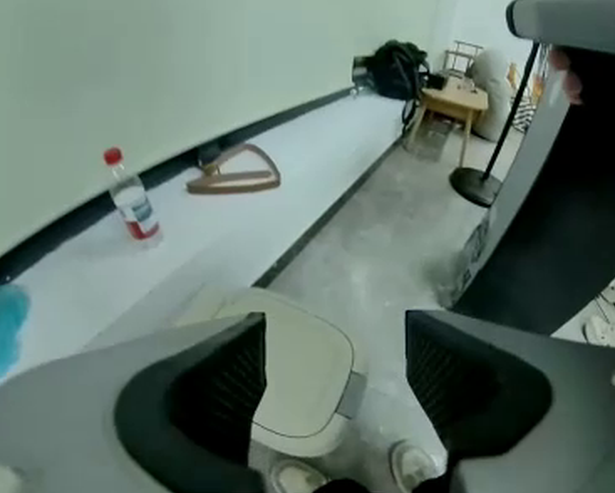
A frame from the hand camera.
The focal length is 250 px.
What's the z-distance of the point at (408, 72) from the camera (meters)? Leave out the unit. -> 1.185
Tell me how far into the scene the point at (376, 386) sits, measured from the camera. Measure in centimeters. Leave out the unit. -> 70.9
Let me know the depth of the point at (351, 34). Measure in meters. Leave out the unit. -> 0.858
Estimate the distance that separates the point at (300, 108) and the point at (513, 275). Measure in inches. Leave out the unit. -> 40.8
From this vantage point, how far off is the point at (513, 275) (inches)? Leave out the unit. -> 23.2
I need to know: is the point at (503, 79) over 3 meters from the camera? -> No
